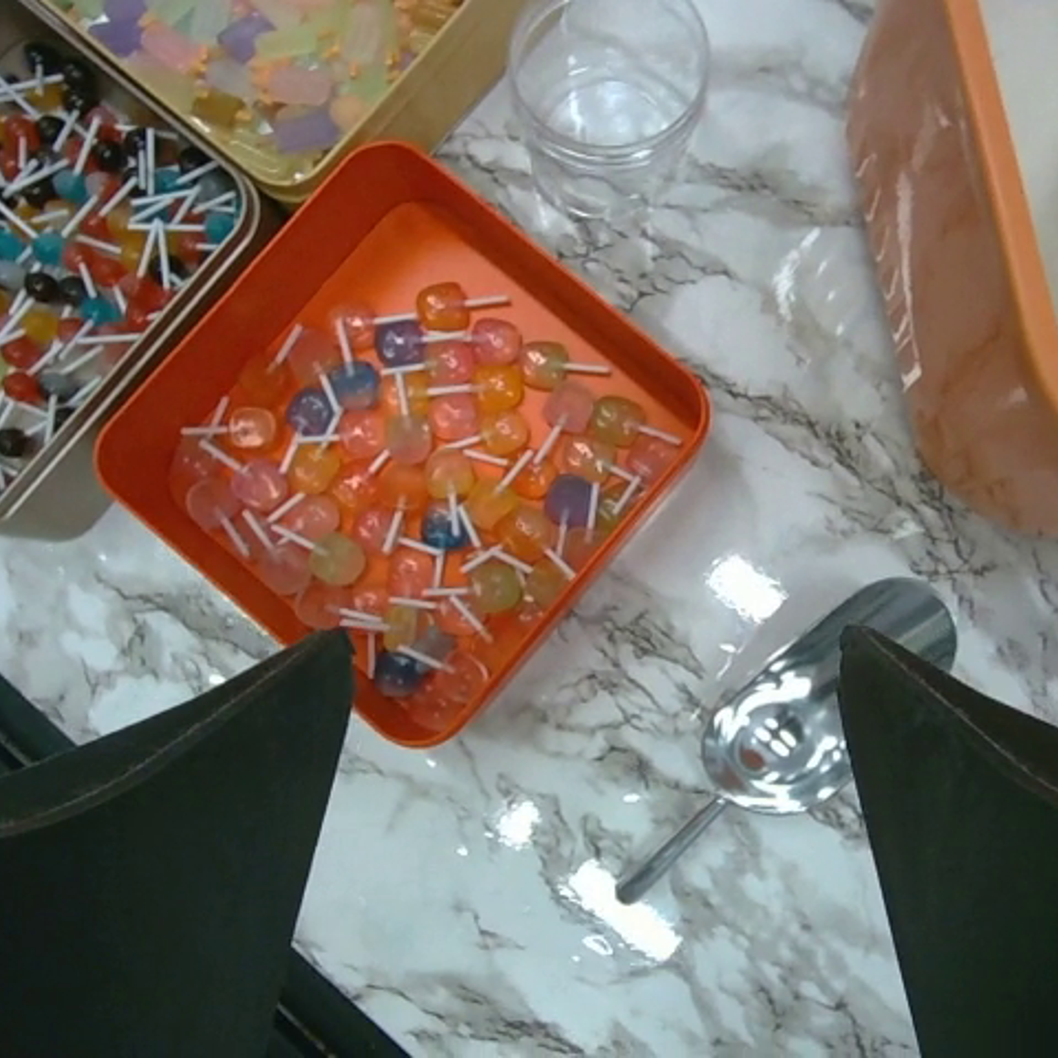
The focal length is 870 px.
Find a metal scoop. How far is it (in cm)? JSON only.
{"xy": [770, 743], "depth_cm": 36.2}
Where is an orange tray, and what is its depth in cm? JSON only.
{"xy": [393, 225], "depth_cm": 39.4}
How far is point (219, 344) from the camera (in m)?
0.358
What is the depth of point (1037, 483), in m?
0.283
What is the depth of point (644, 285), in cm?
39.7
